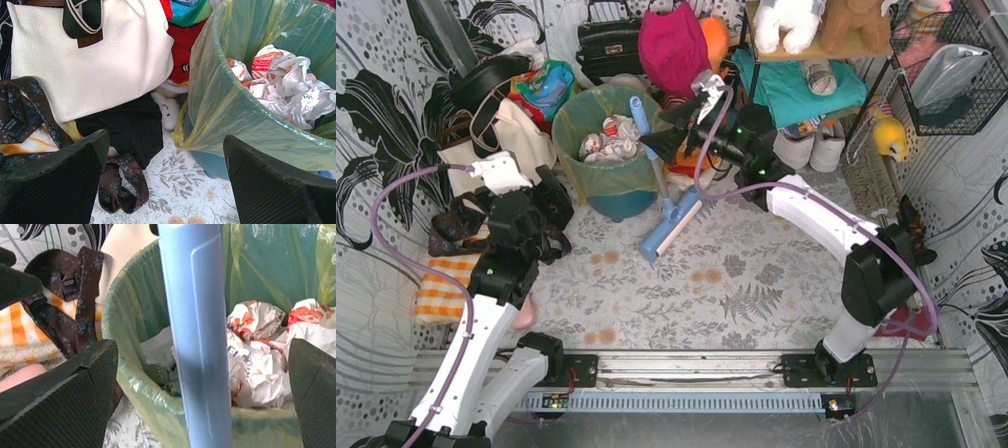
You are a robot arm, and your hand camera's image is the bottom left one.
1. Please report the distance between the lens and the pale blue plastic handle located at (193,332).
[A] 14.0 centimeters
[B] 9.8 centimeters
[A]
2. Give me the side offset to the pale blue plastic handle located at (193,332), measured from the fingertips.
Left by 0.3 centimeters
